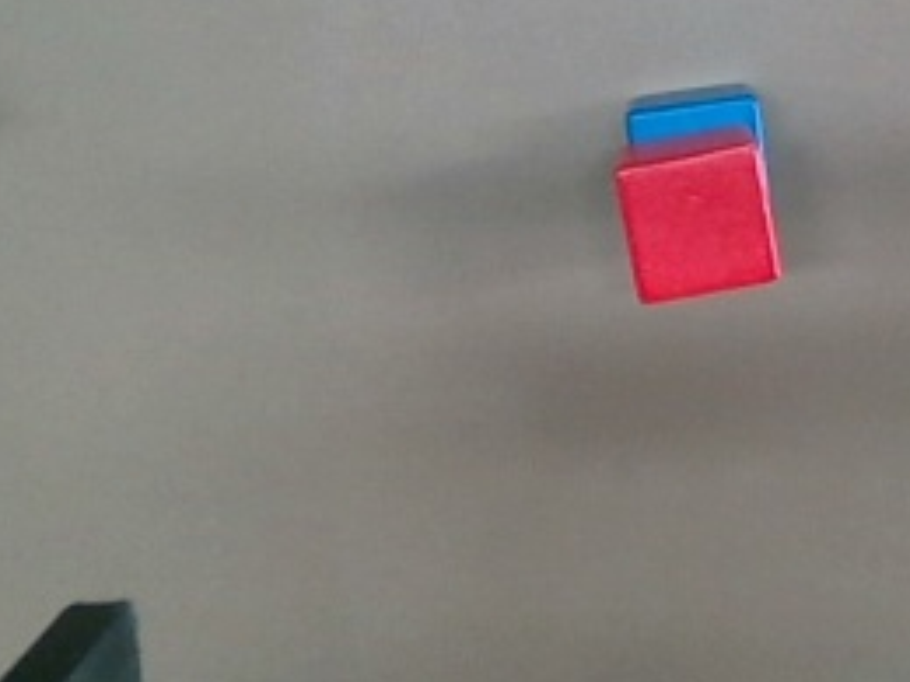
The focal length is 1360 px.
[request] Grasp planning: width of the red block in cm? Leave out the unit.
[reply] 5.0
[request] How far from the camera would you say the red block is in cm? Leave out the unit.
[reply] 45.8
